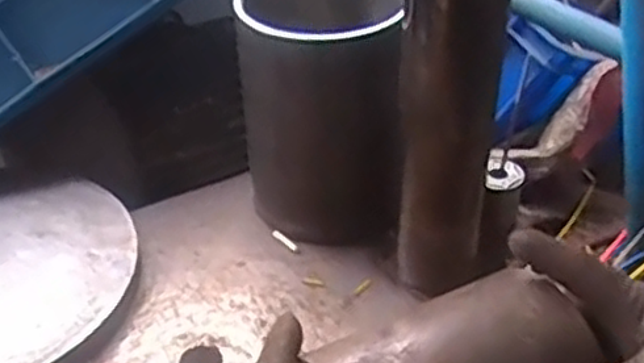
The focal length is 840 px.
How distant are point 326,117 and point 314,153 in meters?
0.030

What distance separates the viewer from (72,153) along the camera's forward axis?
82.3 centimetres

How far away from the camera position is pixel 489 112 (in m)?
0.572

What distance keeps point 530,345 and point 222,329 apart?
0.248m

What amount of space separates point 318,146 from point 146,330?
0.186 metres

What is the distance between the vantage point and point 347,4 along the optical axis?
67.9cm

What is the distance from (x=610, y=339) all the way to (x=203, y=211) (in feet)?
1.270

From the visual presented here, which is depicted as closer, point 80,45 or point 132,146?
point 80,45

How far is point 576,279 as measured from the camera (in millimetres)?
469

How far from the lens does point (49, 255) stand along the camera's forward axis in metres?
0.653

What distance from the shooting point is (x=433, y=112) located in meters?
0.560

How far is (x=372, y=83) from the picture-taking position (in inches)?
24.65

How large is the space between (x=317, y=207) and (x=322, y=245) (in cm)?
4.0

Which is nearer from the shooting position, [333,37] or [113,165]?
[333,37]

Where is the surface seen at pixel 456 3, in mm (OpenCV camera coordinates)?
(79, -104, 510)

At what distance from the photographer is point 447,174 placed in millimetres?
589

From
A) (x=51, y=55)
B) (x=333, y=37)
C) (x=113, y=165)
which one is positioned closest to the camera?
(x=333, y=37)

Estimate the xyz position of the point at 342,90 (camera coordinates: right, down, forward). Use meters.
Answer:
(0.014, -0.064, 0.606)

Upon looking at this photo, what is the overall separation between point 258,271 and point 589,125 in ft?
1.205

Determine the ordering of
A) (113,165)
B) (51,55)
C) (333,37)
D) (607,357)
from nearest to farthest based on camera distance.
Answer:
(607,357) → (333,37) → (51,55) → (113,165)

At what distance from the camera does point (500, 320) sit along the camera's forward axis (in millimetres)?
461

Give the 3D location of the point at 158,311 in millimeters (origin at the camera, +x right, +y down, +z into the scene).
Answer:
(-124, 98, 629)

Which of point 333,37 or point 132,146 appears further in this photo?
point 132,146
